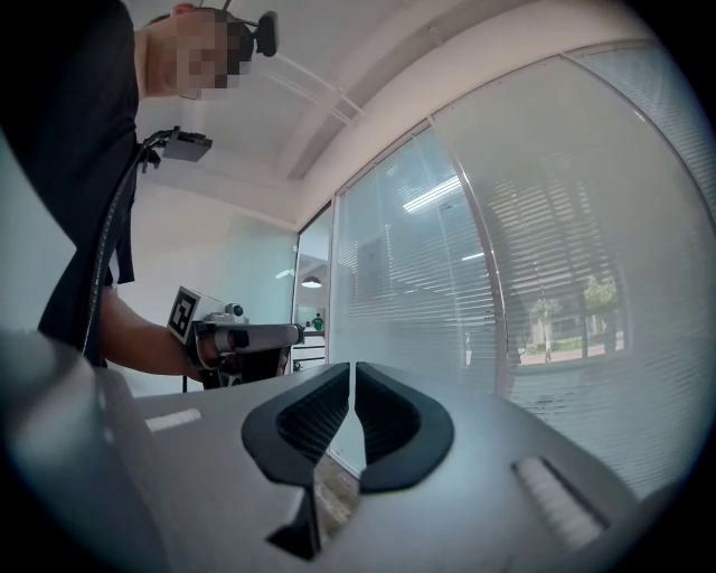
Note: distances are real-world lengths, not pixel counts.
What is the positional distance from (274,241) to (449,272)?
6.495ft

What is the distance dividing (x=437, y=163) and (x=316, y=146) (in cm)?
201.9

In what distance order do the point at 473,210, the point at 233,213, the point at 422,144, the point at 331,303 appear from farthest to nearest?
the point at 233,213 > the point at 331,303 > the point at 422,144 > the point at 473,210

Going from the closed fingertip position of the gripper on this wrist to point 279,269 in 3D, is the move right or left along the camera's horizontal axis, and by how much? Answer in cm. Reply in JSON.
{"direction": "left", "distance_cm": 91.5}

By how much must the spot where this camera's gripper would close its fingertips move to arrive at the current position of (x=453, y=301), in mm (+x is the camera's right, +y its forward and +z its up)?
(400, 514, -26)

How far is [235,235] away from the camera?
1.68m

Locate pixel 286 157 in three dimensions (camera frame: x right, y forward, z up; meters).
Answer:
(-1.001, 2.027, 1.816)

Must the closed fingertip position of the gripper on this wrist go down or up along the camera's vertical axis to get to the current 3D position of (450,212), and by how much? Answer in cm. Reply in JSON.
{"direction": "up", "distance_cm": 37.2}

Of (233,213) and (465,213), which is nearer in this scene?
(465,213)

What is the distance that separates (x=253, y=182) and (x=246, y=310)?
1789 mm

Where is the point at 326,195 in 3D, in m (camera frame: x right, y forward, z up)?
(-0.313, 1.649, 0.913)

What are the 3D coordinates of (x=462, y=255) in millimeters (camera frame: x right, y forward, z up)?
(434, 616, 107)

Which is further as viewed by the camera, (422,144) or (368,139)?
(368,139)

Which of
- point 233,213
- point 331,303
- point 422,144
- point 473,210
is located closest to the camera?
point 473,210

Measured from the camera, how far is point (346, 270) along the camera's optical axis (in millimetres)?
1189

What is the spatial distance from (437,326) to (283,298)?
5.601 ft

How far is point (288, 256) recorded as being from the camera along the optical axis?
2.02 metres

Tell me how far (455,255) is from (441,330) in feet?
1.04

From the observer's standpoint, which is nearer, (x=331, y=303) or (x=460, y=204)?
(x=460, y=204)

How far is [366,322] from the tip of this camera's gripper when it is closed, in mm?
876

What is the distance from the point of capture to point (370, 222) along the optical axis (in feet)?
3.56

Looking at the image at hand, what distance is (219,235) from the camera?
1563 millimetres

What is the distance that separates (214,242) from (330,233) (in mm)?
1343

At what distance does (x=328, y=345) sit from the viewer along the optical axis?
1.16 metres

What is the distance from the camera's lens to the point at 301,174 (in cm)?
237.9

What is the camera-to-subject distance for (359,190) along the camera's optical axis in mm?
1247

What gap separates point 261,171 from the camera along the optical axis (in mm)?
2095
